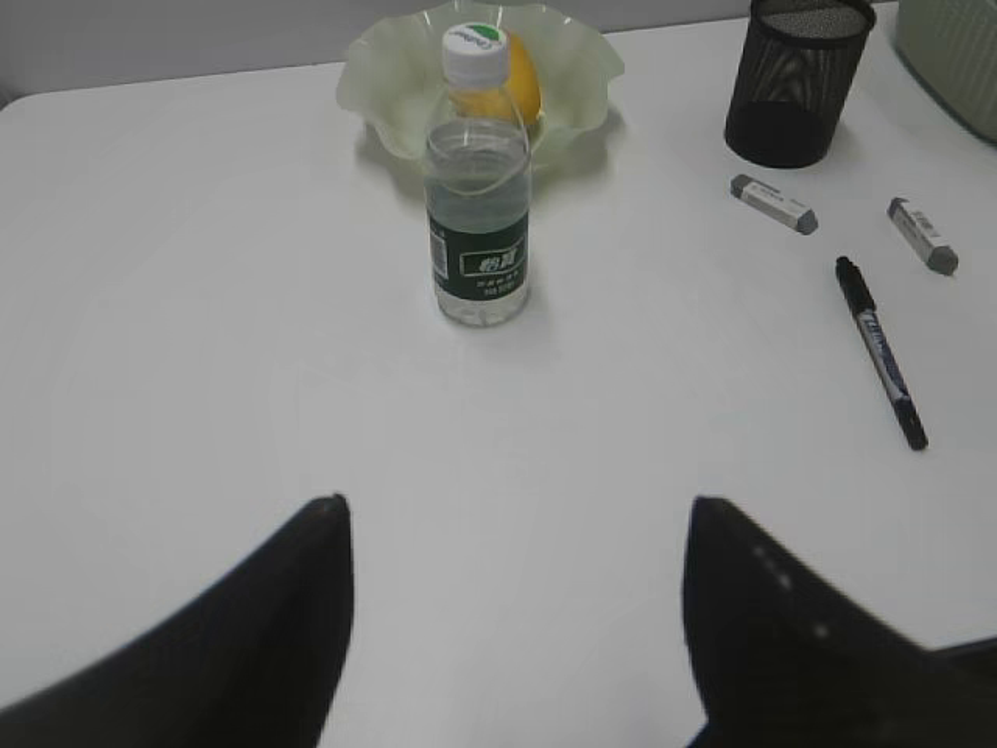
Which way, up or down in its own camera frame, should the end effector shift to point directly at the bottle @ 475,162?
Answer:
Up, in the camera frame.
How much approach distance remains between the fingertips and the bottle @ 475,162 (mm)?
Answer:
Something like 292 millimeters.
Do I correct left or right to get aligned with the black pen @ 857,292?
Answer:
My answer: right.
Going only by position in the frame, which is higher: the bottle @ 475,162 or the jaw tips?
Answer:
In the frame, the bottle @ 475,162 appears higher than the jaw tips.
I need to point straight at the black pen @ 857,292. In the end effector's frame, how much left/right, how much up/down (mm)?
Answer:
Move 213 millimeters to the right and 64 millimeters down.
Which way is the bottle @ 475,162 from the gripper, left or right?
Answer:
Left, no doubt.
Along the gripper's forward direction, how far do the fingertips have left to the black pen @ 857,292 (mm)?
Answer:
About 350 millimeters along the axis.
